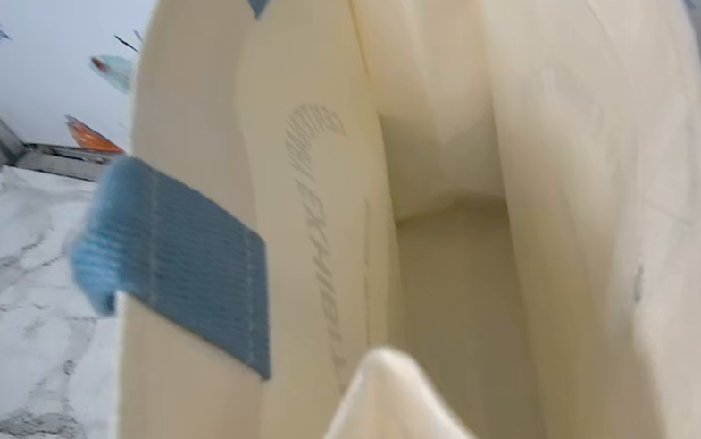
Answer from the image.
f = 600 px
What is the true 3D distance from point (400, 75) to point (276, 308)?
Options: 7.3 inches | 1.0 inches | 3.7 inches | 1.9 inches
7.3 inches

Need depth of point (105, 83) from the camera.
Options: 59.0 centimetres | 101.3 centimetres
59.0 centimetres

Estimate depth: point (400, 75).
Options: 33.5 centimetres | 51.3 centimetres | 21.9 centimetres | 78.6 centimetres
33.5 centimetres

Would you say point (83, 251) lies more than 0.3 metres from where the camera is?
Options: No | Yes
No

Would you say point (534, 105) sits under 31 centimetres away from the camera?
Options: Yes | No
Yes

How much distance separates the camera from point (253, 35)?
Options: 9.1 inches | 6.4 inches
9.1 inches

